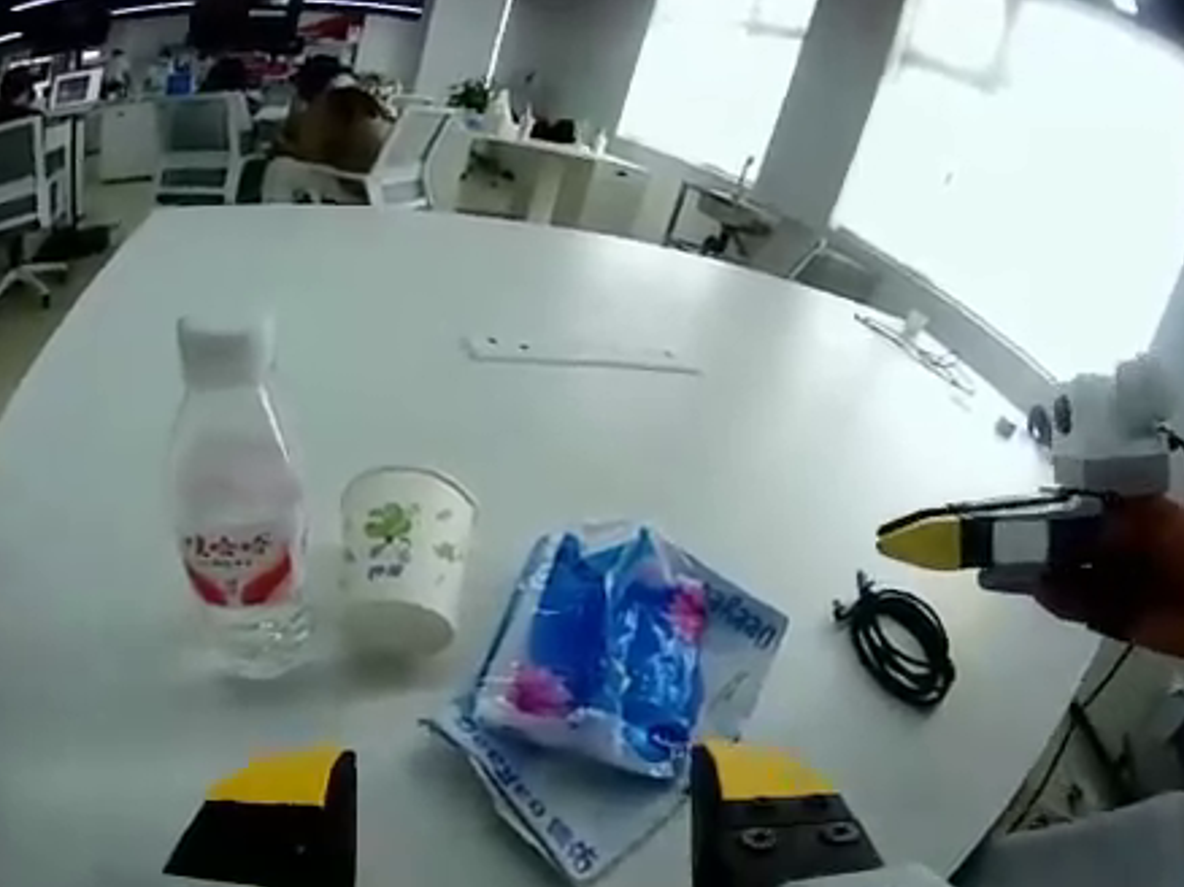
Q1. The white paper cup seen at (404, 515): how long?
A1. 9.3 cm

Q2. Find the true width of the white paper cup seen at (404, 515).
A2. 5.7 cm

Q3. Depth to the white paper cup seen at (404, 515), please.
A3. 26.9 cm

